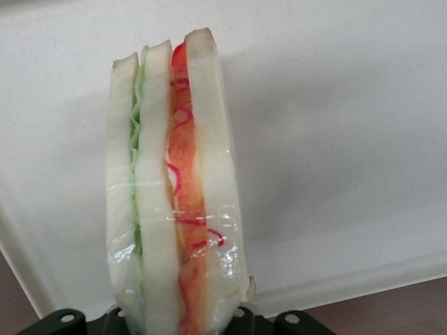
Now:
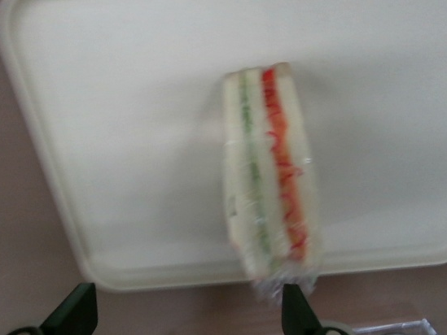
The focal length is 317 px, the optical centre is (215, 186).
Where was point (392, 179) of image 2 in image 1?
[394, 184]
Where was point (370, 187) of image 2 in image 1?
[370, 196]
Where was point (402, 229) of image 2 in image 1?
[412, 238]
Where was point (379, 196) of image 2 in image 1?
[382, 205]
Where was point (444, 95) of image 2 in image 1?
[438, 83]
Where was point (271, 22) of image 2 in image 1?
[231, 21]
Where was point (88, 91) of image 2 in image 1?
[27, 125]
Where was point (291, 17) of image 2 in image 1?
[252, 13]
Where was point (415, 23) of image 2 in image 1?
[395, 5]
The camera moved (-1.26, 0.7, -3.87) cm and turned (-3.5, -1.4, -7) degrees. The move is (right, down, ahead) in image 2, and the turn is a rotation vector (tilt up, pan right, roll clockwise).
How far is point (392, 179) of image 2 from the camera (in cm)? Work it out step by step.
Same point in image 1: (394, 184)
Lens distortion: small
Corrected for the turn = (394, 184) rotated by (3.5, 1.4, 7) degrees = (404, 187)
Disparity in x = 404 - 392 = 12 px
Pixels from centre = 404 - 215 = 189 px
Depth = (focal length × move right - pixels from centre × move ahead) / disparity = (317 × (-1.26) - 189 × (-3.87)) / 12 = (-399.42 - (-731.43)) / 12 = 332.01 / 12 = 27.7 cm
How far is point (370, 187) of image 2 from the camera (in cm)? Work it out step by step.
Same point in image 1: (370, 196)
Lens distortion: small
Corrected for the turn = (370, 196) rotated by (3.5, 1.4, 7) degrees = (378, 196)
Disparity in y = 196 - 187 = 9 px, too small to triangulate
Depth by eye ≈ 28.3 cm
